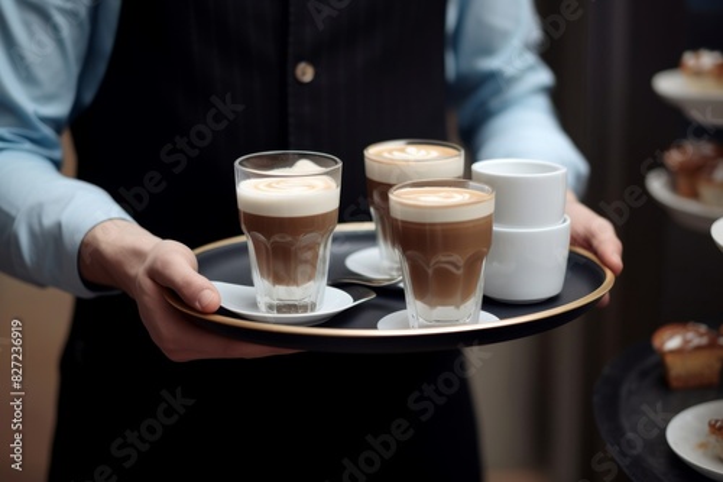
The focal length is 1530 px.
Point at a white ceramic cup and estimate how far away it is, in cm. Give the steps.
Location: (524, 190)
Edge pixels: (472, 170), (564, 207)
Span in the image = sqrt((564 - 472)**2 + (207 - 170)**2) = 99 px
Real span ~ 8.2 cm
Depth = focal length * real span / span in the image = 1530 * 8.2 / 99 = 126.7 cm
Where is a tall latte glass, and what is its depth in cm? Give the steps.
Location: (288, 225)
Edge pixels: (287, 151), (289, 311)
Span in the image = sqrt((289 - 287)**2 + (311 - 151)**2) = 160 px
Real span ~ 13.0 cm
Depth = focal length * real span / span in the image = 1530 * 13.0 / 160 = 124.3 cm
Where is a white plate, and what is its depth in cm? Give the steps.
Location: (253, 313)
Edge pixels: (221, 300), (352, 306)
Span in the image = sqrt((352 - 221)**2 + (306 - 300)**2) = 131 px
Real span ~ 10.6 cm
Depth = focal length * real span / span in the image = 1530 * 10.6 / 131 = 123.8 cm
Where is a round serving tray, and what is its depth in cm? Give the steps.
Location: (388, 301)
Edge pixels: (167, 297), (592, 306)
Span in the image = sqrt((592 - 167)**2 + (306 - 297)**2) = 425 px
Real span ~ 32.8 cm
Depth = focal length * real span / span in the image = 1530 * 32.8 / 425 = 118.1 cm
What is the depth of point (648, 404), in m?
1.30
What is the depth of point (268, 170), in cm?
128.8
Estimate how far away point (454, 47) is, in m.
1.66
